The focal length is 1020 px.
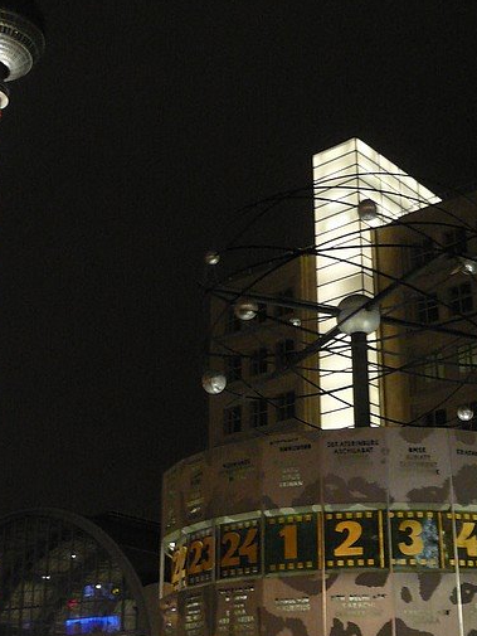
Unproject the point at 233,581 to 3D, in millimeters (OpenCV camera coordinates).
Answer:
(-84, 4376, 17039)

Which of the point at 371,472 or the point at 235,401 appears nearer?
the point at 371,472

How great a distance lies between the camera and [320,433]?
17003 millimetres

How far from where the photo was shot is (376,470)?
1664 centimetres

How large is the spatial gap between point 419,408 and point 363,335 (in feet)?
142

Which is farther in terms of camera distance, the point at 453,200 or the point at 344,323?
the point at 453,200

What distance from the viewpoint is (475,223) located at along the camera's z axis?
6315cm

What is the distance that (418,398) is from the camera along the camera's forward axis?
60.9 metres

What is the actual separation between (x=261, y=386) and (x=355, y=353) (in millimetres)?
48499

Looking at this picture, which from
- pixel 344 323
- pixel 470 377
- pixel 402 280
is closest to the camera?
pixel 344 323

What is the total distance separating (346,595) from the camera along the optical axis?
1596cm

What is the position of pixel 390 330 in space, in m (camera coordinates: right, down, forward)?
(9.29, 0.78, 62.46)

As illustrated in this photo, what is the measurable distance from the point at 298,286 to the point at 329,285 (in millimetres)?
5520

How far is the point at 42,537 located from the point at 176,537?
2489 inches

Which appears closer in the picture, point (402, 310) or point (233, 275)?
point (233, 275)

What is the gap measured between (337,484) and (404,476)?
108cm

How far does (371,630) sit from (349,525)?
1.65 m

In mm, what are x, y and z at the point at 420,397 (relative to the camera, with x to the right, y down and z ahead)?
(10827, 4714, 60806)

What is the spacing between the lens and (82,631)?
74.7 metres

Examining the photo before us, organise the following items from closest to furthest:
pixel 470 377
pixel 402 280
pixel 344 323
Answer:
pixel 344 323 → pixel 402 280 → pixel 470 377

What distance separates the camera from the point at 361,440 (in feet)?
55.5

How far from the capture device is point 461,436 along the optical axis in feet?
55.1

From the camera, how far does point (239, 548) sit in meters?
17.1
